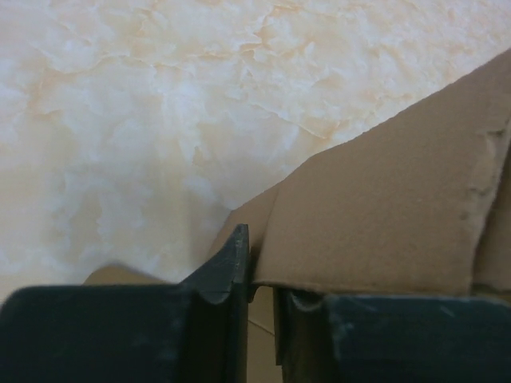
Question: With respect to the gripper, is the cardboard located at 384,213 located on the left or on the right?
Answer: right

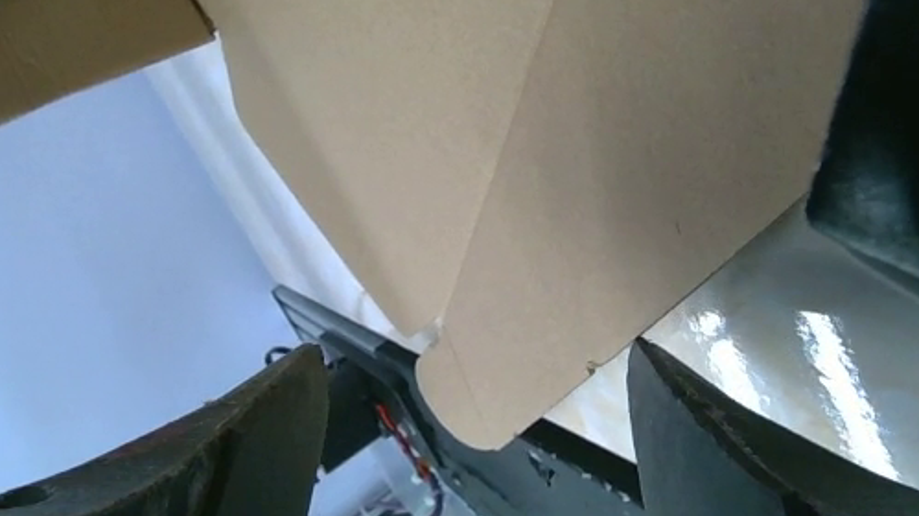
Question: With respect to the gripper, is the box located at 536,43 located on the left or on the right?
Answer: right

